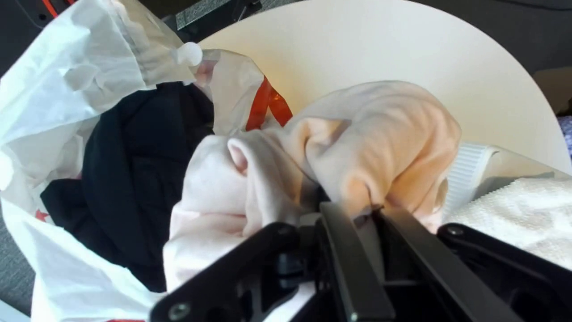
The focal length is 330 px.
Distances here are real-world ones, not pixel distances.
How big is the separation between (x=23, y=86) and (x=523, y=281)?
289 mm

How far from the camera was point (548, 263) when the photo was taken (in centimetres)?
10.3

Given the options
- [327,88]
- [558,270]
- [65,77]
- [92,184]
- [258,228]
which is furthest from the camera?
[327,88]

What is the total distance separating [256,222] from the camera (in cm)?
14.2

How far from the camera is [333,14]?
47.5 centimetres

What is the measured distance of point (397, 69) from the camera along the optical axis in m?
0.52

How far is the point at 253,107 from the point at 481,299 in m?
0.33

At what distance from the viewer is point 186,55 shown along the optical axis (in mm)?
277

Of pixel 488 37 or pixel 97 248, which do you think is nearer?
pixel 97 248

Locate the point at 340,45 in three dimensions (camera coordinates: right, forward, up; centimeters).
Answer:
(7.9, 48.7, 17.5)

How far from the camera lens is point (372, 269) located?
0.297 feet

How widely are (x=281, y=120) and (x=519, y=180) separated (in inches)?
11.21

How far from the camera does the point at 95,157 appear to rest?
34.8 cm

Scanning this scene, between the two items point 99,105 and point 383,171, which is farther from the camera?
point 99,105

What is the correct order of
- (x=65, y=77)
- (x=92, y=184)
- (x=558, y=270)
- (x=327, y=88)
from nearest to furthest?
(x=558, y=270) → (x=65, y=77) → (x=92, y=184) → (x=327, y=88)

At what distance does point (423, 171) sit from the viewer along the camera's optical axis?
0.487 ft

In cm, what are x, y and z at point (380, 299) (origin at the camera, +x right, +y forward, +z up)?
(2.1, 7.6, -3.2)

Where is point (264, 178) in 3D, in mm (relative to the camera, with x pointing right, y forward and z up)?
(-10, 142, -7)

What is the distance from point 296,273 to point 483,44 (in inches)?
23.90

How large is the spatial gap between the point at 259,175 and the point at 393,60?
1.472 ft

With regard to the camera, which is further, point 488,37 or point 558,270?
point 488,37

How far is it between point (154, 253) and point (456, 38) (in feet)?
1.84

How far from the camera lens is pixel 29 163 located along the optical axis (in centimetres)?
32.8
